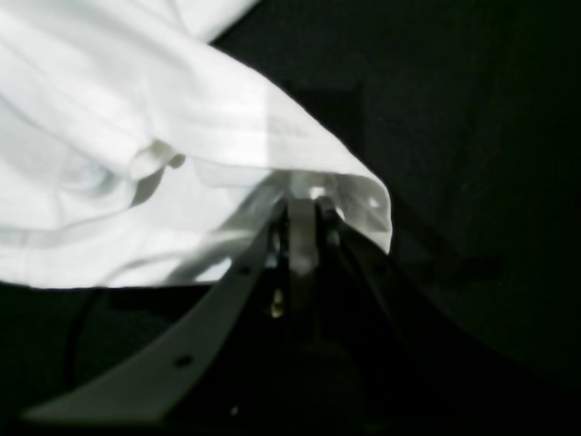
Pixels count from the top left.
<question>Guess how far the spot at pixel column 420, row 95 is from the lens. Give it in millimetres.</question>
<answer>161</answer>
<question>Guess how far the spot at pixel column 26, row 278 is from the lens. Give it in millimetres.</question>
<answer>132</answer>
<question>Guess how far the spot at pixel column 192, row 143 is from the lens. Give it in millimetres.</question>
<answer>119</answer>
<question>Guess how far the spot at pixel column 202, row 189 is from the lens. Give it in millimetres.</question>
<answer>132</answer>
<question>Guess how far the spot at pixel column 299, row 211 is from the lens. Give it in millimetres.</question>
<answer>106</answer>
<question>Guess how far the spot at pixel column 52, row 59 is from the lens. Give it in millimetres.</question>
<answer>116</answer>
